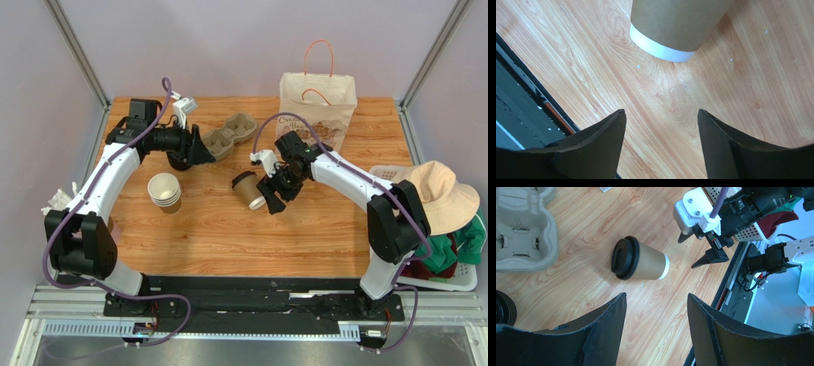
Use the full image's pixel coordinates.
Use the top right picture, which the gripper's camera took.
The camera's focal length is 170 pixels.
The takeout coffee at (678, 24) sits 0.074 meters from the gripper's fingertips.
